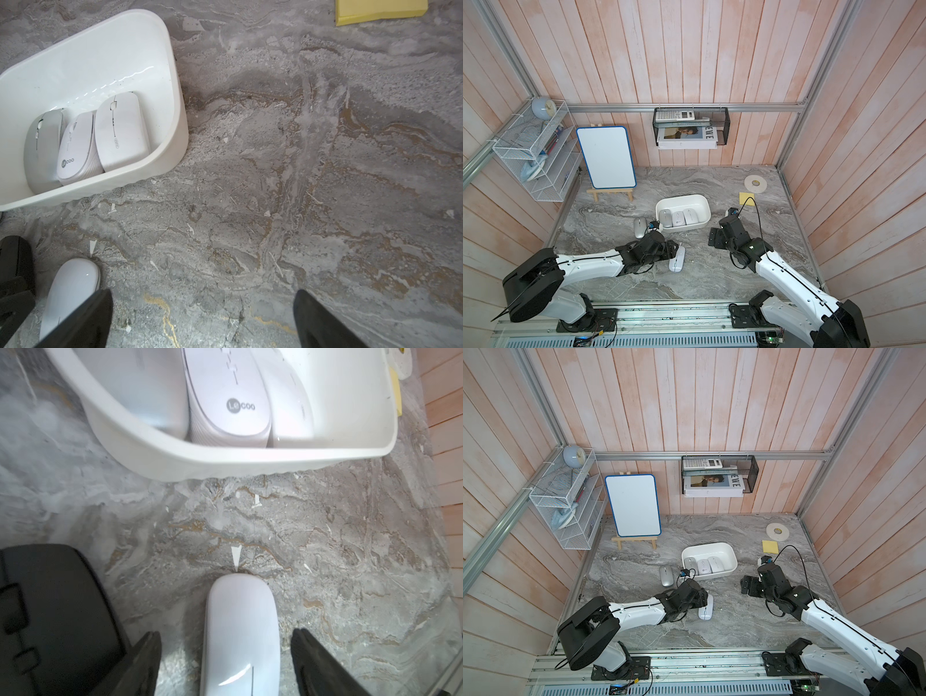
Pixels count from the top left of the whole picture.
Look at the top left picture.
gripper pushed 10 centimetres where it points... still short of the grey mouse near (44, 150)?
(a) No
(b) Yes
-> (b)
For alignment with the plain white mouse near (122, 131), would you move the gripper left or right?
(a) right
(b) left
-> (b)
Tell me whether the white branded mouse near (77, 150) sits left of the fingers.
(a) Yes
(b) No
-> (a)
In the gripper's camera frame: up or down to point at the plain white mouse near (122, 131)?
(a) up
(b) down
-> (a)
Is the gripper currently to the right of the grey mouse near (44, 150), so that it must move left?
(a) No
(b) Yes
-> (b)
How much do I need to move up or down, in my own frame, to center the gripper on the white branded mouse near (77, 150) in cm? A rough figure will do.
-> 1 centimetre up
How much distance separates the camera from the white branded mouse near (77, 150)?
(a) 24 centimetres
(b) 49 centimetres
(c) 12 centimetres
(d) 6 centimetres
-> (a)
